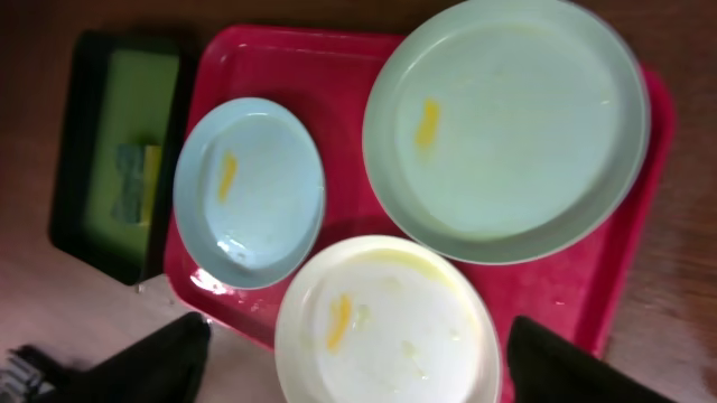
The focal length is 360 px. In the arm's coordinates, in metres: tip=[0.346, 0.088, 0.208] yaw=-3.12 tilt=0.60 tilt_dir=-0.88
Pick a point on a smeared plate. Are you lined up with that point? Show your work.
Smeared plate: at (387, 339)
Going straight down, the gripper lands at: (457, 255)
Offset right in the picture: about -0.059 m
Offset up in the picture: about -0.076 m
Picture right, in the arm's axes = (cos(yaw), sin(yaw)) = (cos(-3.12), sin(-3.12)) = (-1.000, -0.022)
Picture up, in the arm's axes = (-sin(yaw), cos(yaw)) = (0.022, -1.000)
Move = offset right * picture right + offset up * picture up = -0.059 * (-1.000, -0.022) + (-0.076) * (0.022, -1.000) = (0.057, 0.077) m
New position = tip + move = (0.346, 0.088) + (0.057, 0.077) = (0.403, 0.165) m
Distance to move = sqrt(0.057^2 + 0.077^2) = 0.096 m
Lined up (within 0.02 m)? 0.096 >= 0.02, so no
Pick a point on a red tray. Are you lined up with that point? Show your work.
Red tray: at (309, 68)
Going straight down, the gripper lands at: (457, 255)
Offset right in the picture: about -0.140 m
Offset up in the picture: about 0.169 m
Picture right, in the arm's axes = (cos(yaw), sin(yaw)) = (cos(-3.12), sin(-3.12)) = (-1.000, -0.022)
Picture up, in the arm's axes = (-sin(yaw), cos(yaw)) = (0.022, -1.000)
Move = offset right * picture right + offset up * picture up = -0.140 * (-1.000, -0.022) + 0.169 * (0.022, -1.000) = (0.144, -0.166) m
New position = tip + move = (0.346, 0.088) + (0.144, -0.166) = (0.490, -0.078) m
Distance to move = sqrt(0.144^2 + (-0.166)^2) = 0.220 m
Lined up (within 0.02 m)? 0.220 >= 0.02, so no
